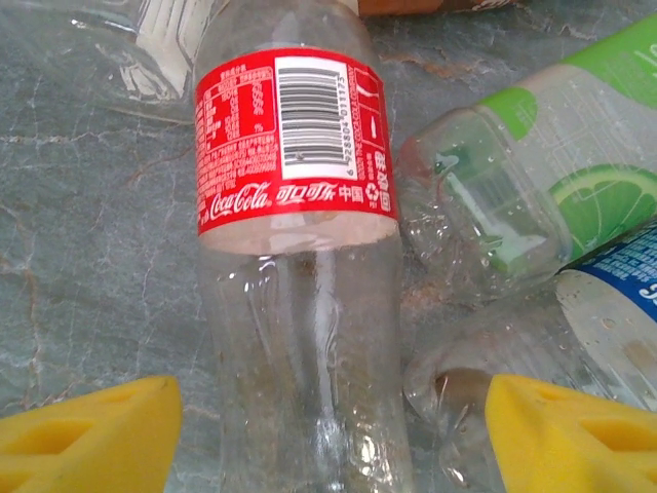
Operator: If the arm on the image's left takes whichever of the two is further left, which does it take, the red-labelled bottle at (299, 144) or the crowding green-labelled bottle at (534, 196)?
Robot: the red-labelled bottle
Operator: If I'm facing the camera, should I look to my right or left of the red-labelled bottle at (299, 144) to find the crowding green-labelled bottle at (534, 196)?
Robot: left
